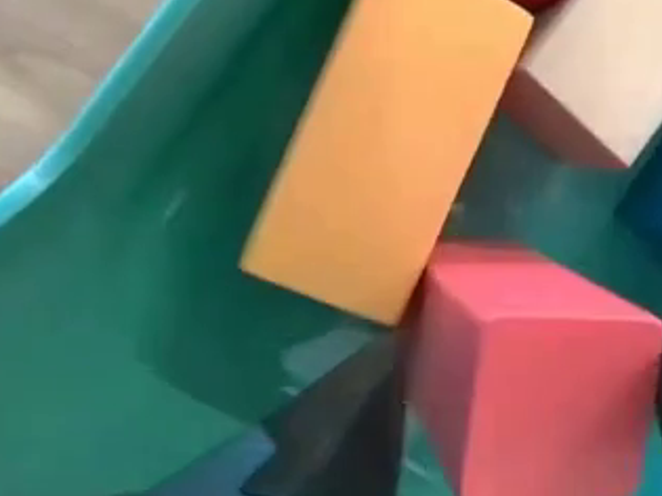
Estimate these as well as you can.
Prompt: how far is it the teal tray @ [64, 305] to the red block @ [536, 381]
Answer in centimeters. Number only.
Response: 8.7

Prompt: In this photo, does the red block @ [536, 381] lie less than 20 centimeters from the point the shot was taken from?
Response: yes

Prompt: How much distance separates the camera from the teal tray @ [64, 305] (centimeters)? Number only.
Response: 13.6

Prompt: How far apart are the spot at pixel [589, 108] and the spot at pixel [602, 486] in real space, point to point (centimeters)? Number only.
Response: 6.7

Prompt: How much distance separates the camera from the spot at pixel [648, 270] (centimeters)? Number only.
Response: 15.6

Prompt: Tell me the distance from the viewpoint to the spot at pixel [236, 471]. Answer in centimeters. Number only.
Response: 6.7

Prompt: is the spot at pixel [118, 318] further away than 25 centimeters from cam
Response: no

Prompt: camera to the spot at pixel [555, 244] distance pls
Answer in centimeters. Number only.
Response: 15.5

